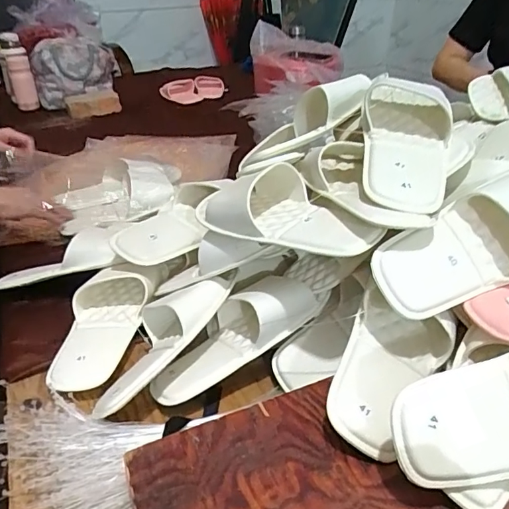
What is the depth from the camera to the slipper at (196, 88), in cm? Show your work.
Edges: (161, 96), (224, 85)
Real span across the line of sight ≈ 22.5 cm
Span in the image = √((224 − 161)² + (96 − 85)²) = 64 px
Focal length ≈ 470 px
Distance from the camera = focal length × real span / span in the image = 470 × 22.5 / 64 = 165.2 cm
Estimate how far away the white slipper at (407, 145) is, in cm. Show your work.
Edges: (406, 80), (406, 212)
Real span across the line of sight ≈ 13.9 cm
Span in the image = 212 − 80 = 132 px
Distance from the camera = focal length × real span / span in the image = 470 × 13.9 / 132 = 49.5 cm
